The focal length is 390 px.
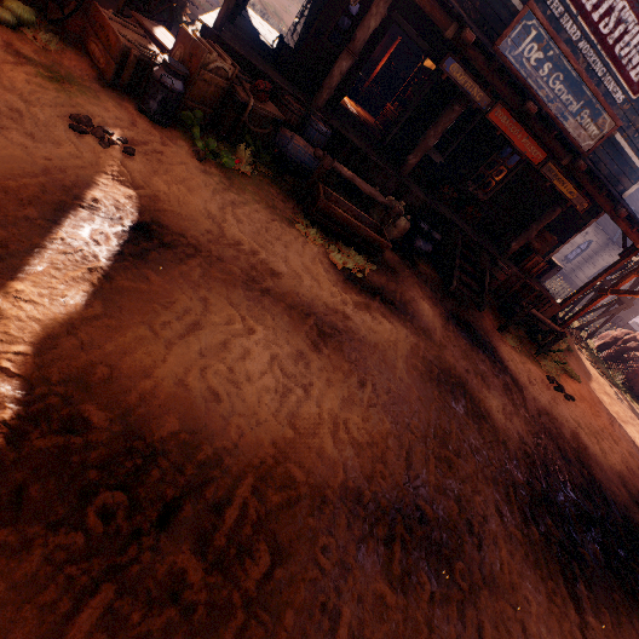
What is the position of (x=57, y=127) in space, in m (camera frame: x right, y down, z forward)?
(-2.61, -1.91, 3.85)

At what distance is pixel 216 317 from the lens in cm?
341

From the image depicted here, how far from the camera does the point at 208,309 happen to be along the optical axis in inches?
136

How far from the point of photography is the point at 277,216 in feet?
18.9

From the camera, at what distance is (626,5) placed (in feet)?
28.7

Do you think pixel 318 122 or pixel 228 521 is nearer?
pixel 228 521

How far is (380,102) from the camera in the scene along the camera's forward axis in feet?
53.2

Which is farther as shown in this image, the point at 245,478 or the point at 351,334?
the point at 351,334

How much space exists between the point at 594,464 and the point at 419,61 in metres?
15.4

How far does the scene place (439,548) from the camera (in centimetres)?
325

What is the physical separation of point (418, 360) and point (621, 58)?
32.7 ft

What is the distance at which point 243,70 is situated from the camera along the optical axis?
7355 millimetres

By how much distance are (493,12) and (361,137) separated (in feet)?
12.4

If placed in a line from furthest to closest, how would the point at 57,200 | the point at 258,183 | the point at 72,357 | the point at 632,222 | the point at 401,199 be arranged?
the point at 632,222 > the point at 401,199 > the point at 258,183 > the point at 57,200 > the point at 72,357

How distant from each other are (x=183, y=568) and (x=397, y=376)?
327 centimetres

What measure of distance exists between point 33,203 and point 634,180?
48.5ft

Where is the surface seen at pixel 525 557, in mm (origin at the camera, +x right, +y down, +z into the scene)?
(2089, 2410, 3923)

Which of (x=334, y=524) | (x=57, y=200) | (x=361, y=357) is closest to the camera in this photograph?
(x=334, y=524)

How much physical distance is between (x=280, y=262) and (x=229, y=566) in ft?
11.2

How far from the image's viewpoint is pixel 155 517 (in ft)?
6.76

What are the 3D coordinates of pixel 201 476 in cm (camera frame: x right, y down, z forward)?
(-73, 97, 239)

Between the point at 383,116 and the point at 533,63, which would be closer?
the point at 533,63

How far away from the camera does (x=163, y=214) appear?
4010 mm
